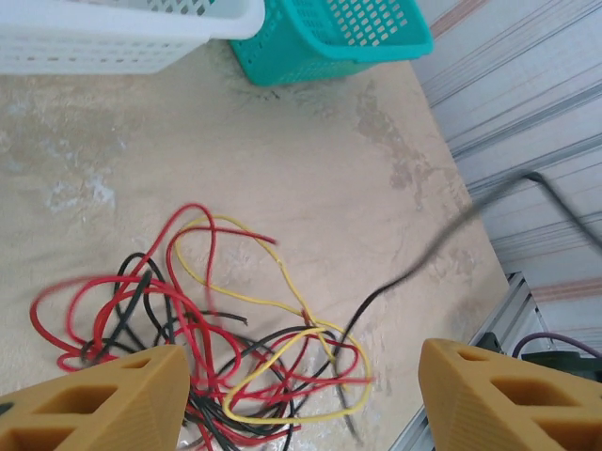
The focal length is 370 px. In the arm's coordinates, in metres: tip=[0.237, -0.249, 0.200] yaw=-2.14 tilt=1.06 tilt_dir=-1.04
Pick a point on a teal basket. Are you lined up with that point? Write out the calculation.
Teal basket: pixel (310, 39)
Where the gripper would land, going straight down: (110, 376)
Error right in the image ~ 0.066 m
Error up in the image ~ 0.240 m
Image right, in the arm's axes = (cos(yaw), sin(yaw)) = (cos(-2.14), sin(-2.14)) = (-0.539, -0.842)
Image up, in the arm's axes = (-sin(yaw), cos(yaw)) = (0.842, -0.539)
Move = error right * image right + error up * image up = 0.066 * (-0.539, -0.842) + 0.240 * (0.842, -0.539) = (0.167, -0.185) m
Goal = tip + move = (0.237, -0.249) + (0.167, -0.185) = (0.404, -0.434) m
Length of the move = sqrt(0.167**2 + (-0.185)**2) = 0.249 m
Lined up (within 0.02 m)? 0.249 >= 0.02, so no
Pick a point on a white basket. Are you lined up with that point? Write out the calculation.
White basket: pixel (59, 33)
Where the gripper would land, going straight down: (110, 376)
Error right in the image ~ -0.079 m
Error up in the image ~ 0.143 m
Image right, in the arm's axes = (cos(yaw), sin(yaw)) = (cos(-2.14), sin(-2.14)) = (-0.539, -0.842)
Image up, in the arm's axes = (-sin(yaw), cos(yaw)) = (0.842, -0.539)
Move = error right * image right + error up * image up = -0.079 * (-0.539, -0.842) + 0.143 * (0.842, -0.539) = (0.163, -0.011) m
Goal = tip + move = (0.237, -0.249) + (0.163, -0.011) = (0.400, -0.260) m
Length of the move = sqrt(0.163**2 + (-0.011)**2) = 0.163 m
Lined up (within 0.02 m)? 0.163 >= 0.02, so no
